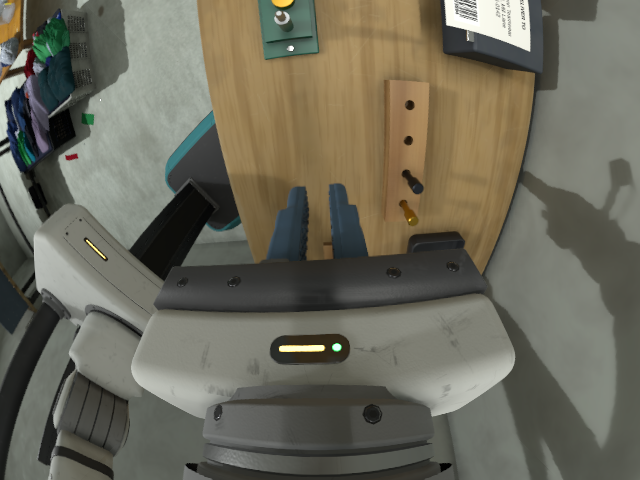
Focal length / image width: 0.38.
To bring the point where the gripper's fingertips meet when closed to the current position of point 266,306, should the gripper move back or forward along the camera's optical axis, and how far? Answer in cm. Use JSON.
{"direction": "back", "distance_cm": 9.6}

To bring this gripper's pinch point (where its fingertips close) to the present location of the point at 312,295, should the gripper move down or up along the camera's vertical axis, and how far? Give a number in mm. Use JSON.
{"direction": "down", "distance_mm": 44}

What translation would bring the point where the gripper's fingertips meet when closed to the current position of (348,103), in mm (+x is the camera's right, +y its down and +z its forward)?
(35, -137, 99)

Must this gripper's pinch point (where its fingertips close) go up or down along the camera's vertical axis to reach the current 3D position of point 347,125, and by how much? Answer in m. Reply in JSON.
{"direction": "up", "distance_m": 0.114}

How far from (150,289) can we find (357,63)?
41.8cm

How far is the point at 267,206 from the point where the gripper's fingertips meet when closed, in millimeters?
204

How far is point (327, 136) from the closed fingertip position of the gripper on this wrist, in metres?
0.162

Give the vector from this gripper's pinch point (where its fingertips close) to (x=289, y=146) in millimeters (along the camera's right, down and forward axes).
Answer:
(-38, -92, 133)

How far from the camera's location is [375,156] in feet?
0.994

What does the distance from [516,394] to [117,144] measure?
1.878 metres

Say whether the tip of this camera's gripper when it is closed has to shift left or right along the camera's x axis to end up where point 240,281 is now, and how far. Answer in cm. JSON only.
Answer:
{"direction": "left", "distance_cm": 2.4}

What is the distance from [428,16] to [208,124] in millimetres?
784

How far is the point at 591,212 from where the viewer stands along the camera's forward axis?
0.549 ft

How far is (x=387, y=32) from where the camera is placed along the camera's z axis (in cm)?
20.2

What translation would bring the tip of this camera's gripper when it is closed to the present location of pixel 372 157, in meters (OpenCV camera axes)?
(0.071, -0.081, 0.142)

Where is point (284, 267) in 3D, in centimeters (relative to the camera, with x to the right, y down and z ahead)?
(-1.1, 0.9, 7.8)

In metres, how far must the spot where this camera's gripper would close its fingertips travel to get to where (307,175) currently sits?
0.170

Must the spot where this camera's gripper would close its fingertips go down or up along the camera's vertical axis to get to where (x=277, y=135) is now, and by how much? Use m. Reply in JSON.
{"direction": "up", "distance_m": 0.104}

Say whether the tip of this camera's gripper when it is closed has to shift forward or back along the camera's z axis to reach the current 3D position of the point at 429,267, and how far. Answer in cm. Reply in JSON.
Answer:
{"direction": "back", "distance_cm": 9.0}

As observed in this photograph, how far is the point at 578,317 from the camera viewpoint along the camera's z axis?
18.5 cm
